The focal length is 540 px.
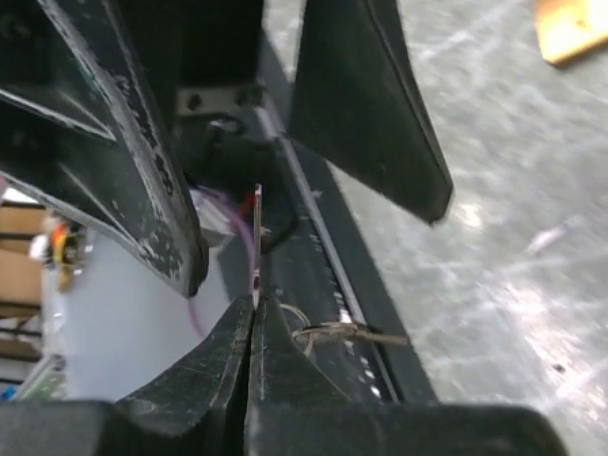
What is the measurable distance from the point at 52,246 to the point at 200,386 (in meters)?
0.917

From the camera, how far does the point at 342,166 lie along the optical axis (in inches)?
7.19

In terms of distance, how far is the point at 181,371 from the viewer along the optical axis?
0.090m

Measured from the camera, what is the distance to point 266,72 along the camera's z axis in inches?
24.34

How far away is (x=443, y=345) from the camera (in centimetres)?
37.2

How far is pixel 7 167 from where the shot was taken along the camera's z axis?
0.139m

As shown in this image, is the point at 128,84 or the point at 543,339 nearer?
the point at 128,84

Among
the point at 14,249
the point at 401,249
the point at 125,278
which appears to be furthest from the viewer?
the point at 14,249

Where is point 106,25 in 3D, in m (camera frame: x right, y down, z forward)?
(-0.041, -0.043, 0.110)

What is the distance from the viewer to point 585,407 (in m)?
0.302

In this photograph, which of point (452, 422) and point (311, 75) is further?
point (311, 75)

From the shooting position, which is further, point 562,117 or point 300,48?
point 562,117

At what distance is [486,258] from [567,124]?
10.0cm

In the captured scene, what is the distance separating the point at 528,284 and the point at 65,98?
30.1cm

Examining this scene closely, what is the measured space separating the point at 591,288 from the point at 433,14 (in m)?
0.266

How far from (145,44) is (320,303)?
331 millimetres

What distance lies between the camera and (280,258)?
51.2 centimetres

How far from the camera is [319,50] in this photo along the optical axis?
0.180 metres

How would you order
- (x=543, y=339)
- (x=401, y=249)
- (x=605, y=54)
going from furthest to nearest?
(x=401, y=249) > (x=605, y=54) > (x=543, y=339)

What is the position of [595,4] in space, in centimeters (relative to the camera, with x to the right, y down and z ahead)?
(18.3, -14.0, 34.5)

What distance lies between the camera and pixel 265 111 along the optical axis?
0.599 metres

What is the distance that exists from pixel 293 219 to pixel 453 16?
0.725ft

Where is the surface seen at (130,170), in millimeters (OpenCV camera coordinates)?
(-38, -12, 114)
